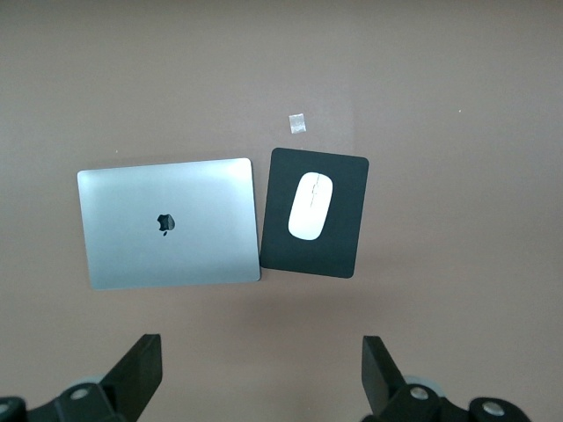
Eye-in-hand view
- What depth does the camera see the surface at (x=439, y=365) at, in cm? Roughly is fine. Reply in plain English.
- The distance from the camera to the surface at (x=439, y=365) is 59 cm.
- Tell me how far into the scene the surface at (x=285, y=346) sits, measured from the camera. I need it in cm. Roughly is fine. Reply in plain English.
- From the viewpoint of this photo, the surface at (x=285, y=346) is 60 cm away.
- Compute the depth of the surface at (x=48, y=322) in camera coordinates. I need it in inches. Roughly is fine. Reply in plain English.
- Along the camera's viewing axis, the surface at (x=48, y=322) is 25 in out.
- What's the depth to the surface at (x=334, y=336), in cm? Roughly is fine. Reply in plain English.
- The surface at (x=334, y=336) has a depth from the camera of 60 cm.
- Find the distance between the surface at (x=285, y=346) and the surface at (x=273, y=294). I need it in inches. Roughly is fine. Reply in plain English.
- The real-world distance between the surface at (x=285, y=346) and the surface at (x=273, y=294) is approximately 4 in.
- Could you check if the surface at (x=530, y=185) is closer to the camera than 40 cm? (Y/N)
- N
